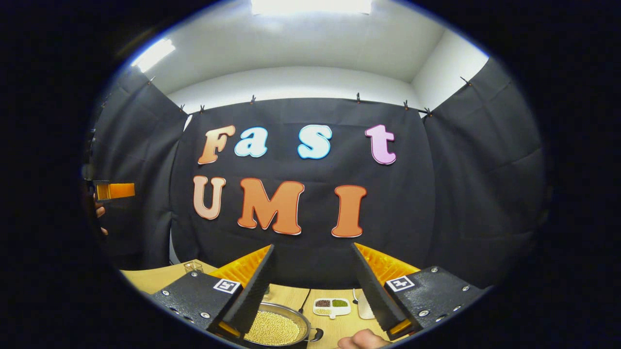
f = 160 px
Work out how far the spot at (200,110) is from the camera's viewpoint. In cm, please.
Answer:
112.8
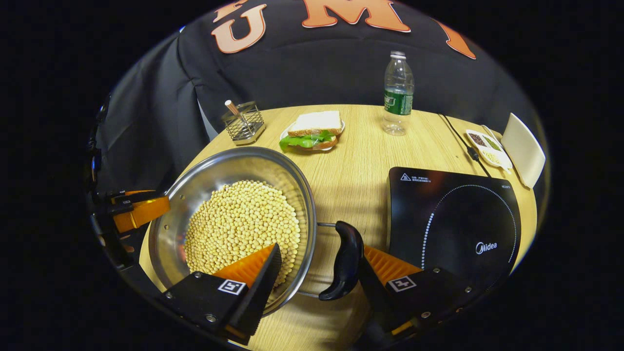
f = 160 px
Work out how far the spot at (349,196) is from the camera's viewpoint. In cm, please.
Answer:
22.9
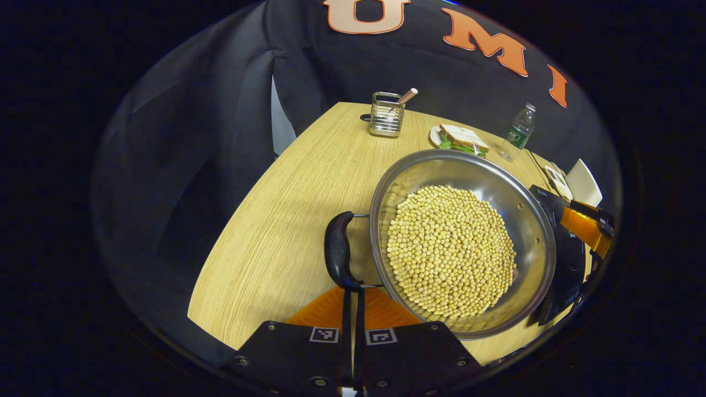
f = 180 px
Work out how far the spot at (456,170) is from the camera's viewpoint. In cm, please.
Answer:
22.7
